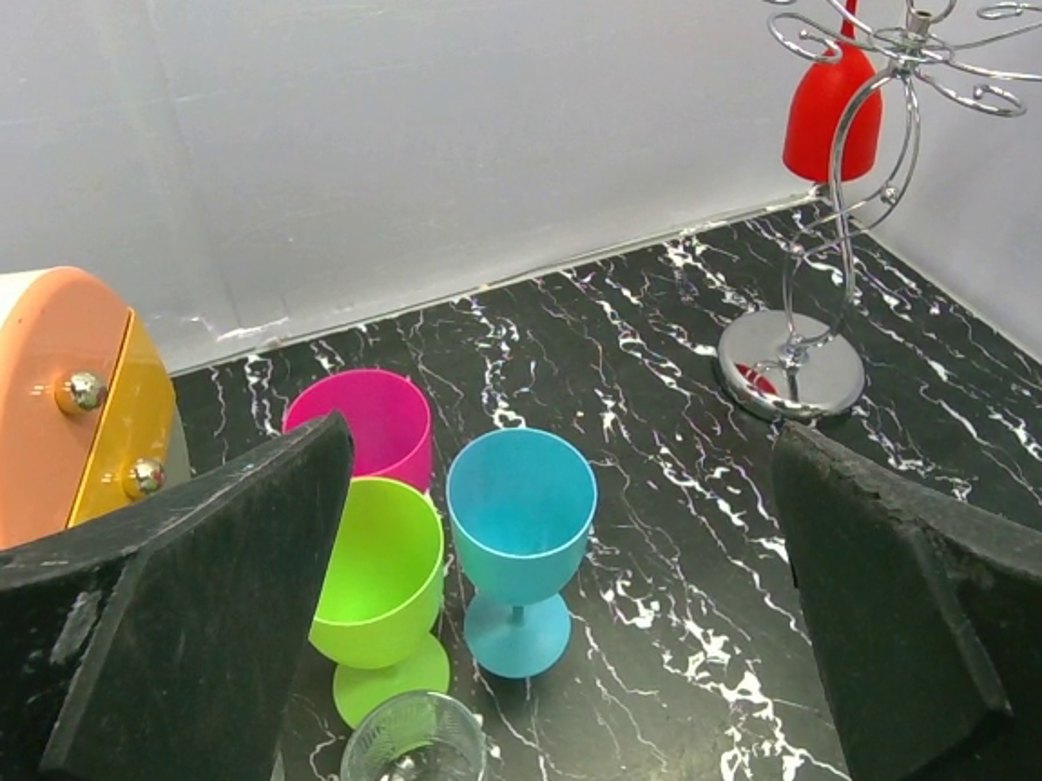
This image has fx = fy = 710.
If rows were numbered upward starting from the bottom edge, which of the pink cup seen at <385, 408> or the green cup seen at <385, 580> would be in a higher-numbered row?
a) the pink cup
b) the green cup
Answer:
a
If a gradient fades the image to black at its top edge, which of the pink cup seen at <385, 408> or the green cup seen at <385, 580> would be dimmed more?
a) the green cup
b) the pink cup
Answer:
b
